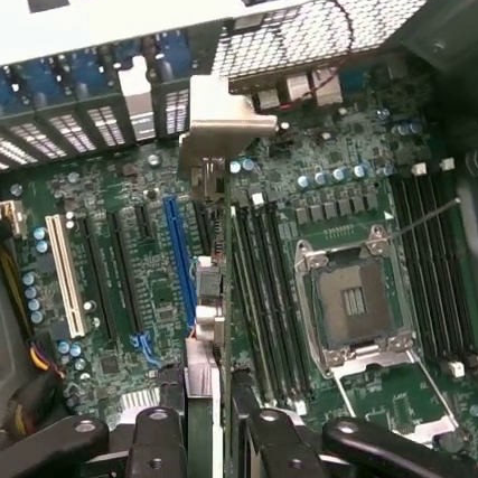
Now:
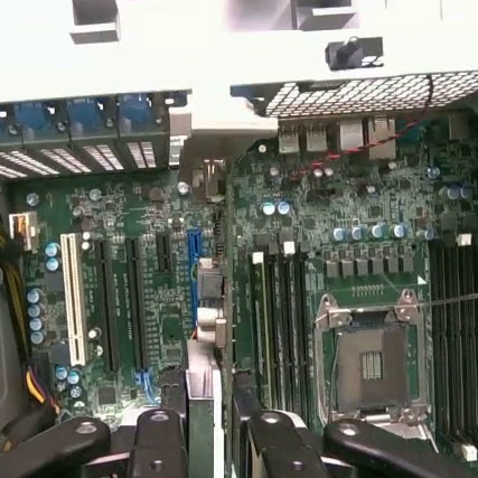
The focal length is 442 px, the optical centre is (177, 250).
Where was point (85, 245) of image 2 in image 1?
[70, 224]
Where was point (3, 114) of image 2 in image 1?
out of view
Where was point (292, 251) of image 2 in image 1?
[261, 201]
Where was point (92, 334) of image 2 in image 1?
[87, 306]
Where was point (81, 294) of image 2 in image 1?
[72, 271]
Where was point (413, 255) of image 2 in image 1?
[376, 193]
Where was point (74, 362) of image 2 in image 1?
[74, 334]
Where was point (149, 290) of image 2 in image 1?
[135, 259]
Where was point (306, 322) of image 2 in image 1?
[286, 269]
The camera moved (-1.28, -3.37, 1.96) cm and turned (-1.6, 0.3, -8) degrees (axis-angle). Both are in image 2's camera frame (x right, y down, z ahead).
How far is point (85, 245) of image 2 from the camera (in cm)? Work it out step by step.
Match in image 1: (70, 224)
Lens distortion: small
Without the rotation = (70, 224) rotated by (1.6, -0.3, 8) degrees = (73, 197)
Shift in y = 197 − 245 = -48 px
Pixels from centre = 197 − 250 = -53 px
Depth = (focal length × move down − pixels from centre × move ahead) / shift = (442 × (-3.37) − (-53) × 1.96) / (-48) = (-1489.54 − (-103.88)) / (-48) = -1385.66 / (-48) = 28.9 cm
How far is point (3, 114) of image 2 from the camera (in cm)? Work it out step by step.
Match in image 1: out of view, so can't triangulate
Estimated depth ≈ 17.9 cm
